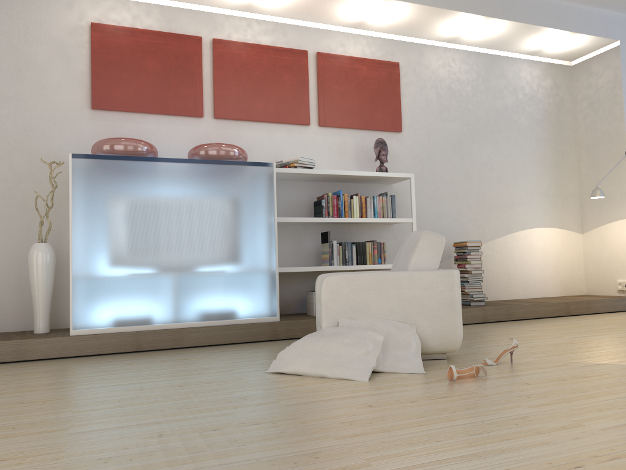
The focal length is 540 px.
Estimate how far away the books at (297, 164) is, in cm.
536.6
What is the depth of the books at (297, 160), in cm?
536.8
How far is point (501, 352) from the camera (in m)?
3.270
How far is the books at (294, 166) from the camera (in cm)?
534.9
